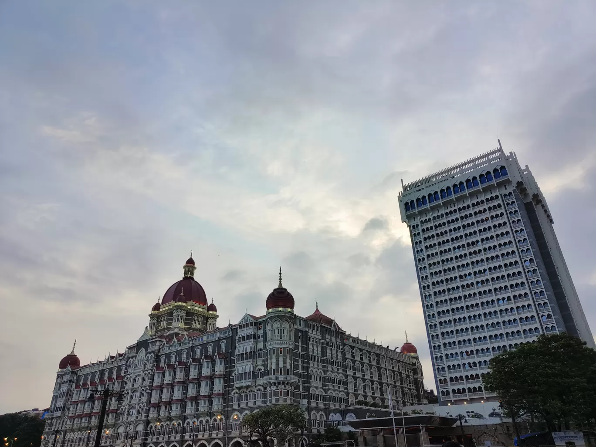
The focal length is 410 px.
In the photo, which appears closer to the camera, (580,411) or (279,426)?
(580,411)

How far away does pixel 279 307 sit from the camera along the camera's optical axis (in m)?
79.0

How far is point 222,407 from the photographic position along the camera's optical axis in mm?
79375

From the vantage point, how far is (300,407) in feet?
238

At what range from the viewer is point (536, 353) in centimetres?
5584

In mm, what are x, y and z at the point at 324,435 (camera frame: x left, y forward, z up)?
(-4554, 70250, -36097)

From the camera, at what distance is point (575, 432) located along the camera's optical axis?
43906 mm

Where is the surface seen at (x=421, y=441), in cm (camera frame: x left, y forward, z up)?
(-2045, 6844, -3610)

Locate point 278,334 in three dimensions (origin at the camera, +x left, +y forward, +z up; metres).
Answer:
(3.58, 76.31, -20.47)

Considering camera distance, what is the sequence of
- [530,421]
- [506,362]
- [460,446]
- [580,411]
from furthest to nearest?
1. [530,421]
2. [506,362]
3. [580,411]
4. [460,446]

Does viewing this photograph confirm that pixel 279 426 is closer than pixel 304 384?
Yes

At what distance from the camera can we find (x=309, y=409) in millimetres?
75500

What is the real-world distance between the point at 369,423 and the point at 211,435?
98.3 ft

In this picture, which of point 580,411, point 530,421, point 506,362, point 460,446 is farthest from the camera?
point 530,421

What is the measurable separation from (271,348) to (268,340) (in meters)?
1.77

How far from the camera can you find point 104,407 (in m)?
40.3

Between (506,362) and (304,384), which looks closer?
(506,362)

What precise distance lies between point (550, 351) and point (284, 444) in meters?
42.6

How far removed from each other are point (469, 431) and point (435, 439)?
676 cm

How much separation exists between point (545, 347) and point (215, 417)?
5868 cm

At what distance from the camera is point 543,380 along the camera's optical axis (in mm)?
50969

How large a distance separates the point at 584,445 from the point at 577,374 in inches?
395

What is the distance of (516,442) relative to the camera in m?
60.2
